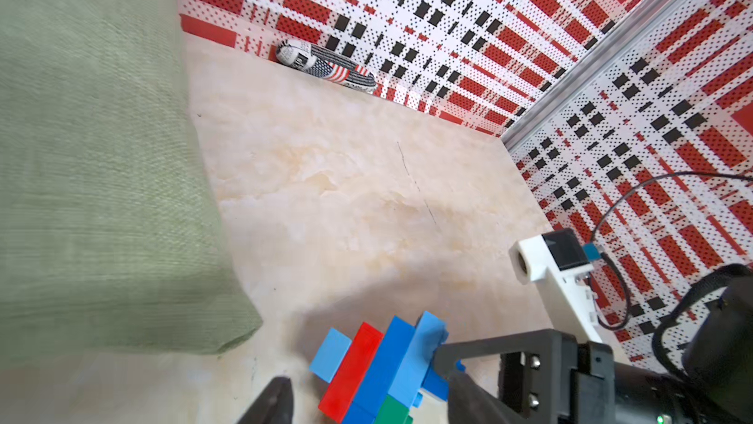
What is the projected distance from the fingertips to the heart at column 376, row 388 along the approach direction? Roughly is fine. Something like 8 cm.
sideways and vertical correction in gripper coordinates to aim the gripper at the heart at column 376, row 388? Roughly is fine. It's 1 cm right and 11 cm down in the gripper's frame.
